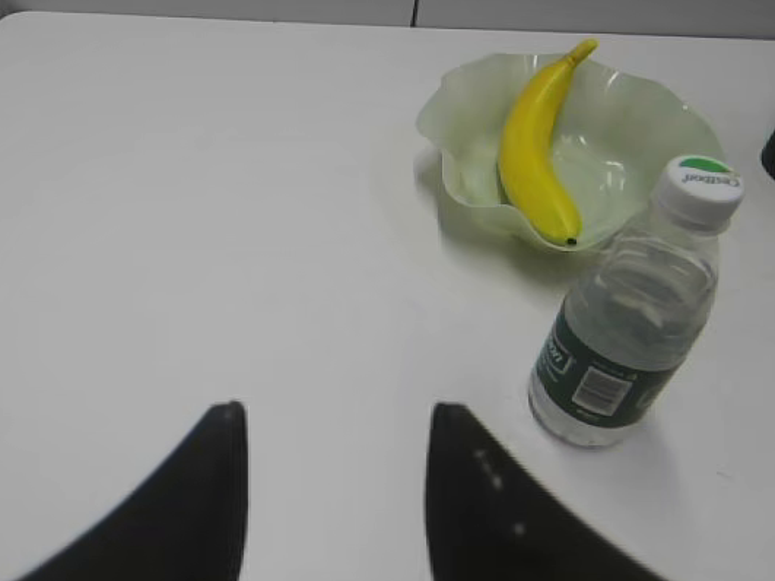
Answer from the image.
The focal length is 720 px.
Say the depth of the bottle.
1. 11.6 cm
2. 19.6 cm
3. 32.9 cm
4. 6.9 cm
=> 3
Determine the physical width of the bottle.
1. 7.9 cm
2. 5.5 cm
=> 2
